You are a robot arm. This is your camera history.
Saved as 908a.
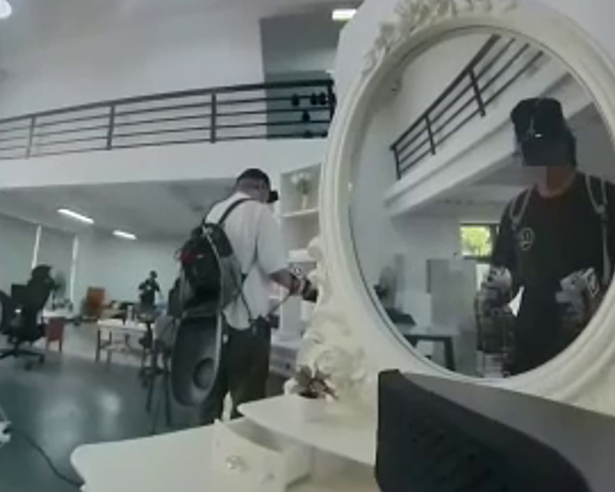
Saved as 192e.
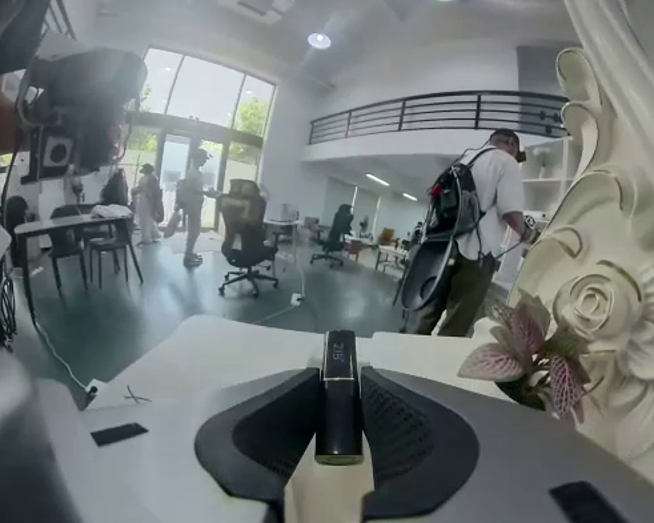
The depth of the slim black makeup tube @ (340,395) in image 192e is 0.1 m.
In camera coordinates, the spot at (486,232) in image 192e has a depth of 0.9 m.
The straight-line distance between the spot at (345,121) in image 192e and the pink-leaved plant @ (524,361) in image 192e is 5.3 m.
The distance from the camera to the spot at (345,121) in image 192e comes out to 4.2 m.
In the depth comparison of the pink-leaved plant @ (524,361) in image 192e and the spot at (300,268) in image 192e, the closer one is the pink-leaved plant @ (524,361) in image 192e.
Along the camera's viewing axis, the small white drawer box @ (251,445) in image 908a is 0.5 m out.
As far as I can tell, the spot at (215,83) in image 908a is 4.2 m from the camera.
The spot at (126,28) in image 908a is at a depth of 4.1 m.
